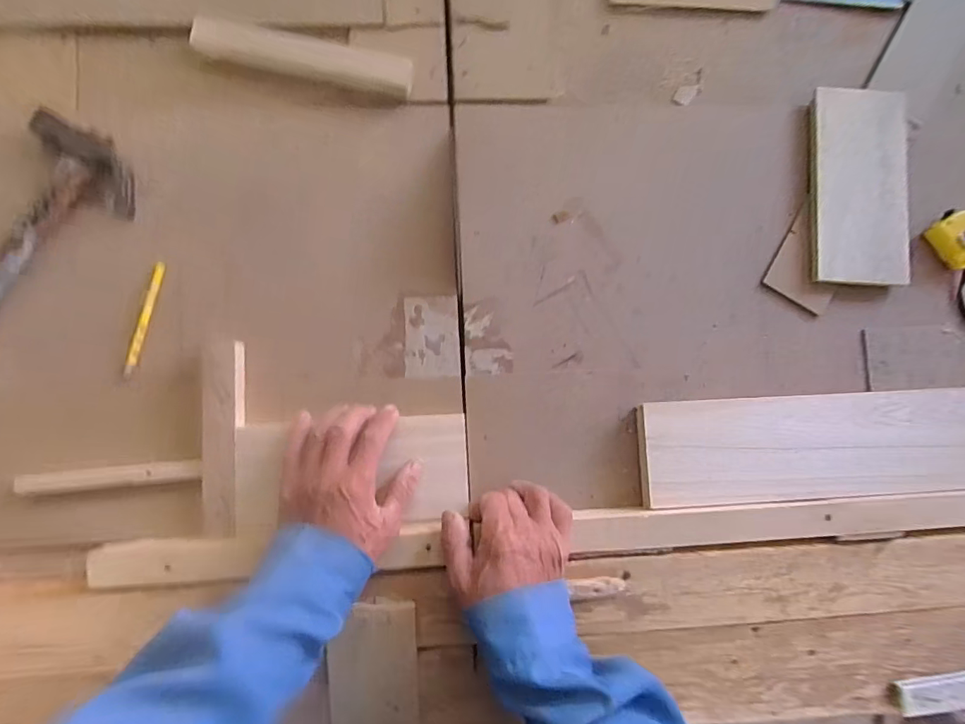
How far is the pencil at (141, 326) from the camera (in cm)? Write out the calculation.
Edges: (161, 261), (125, 378)
Actual size across the view ≈ 12.1 cm
Apparent size = √((161 - 125)² + (378 - 261)²) = 122 px
Focal length ≈ 480 px
Depth = focal length · actual size / apparent size = 480 · 12.1 / 122 = 47.6 cm
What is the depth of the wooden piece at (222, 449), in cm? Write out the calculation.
Edges: (223, 339), (222, 536)
Actual size across the view ≈ 19.1 cm
Apparent size = √((223 - 222)² + (536 - 339)²) = 197 px
Depth = focal length · actual size / apparent size = 480 · 19.1 / 197 = 46.5 cm
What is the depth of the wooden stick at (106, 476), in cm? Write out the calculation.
Edges: (12, 487), (201, 469)
Actual size across the view ≈ 18.0 cm
Apparent size = √((201 - 12)² + (487 - 469)²) = 190 px
Depth = focal length · actual size / apparent size = 480 · 18.0 / 190 = 45.5 cm
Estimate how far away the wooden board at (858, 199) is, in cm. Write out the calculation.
Edges: (857, 89), (861, 286)
Actual size across the view ≈ 20.0 cm
Apparent size = √((861 - 857)² + (286 - 89)²) = 197 px
Depth = focal length · actual size / apparent size = 480 · 20.0 / 197 = 48.7 cm
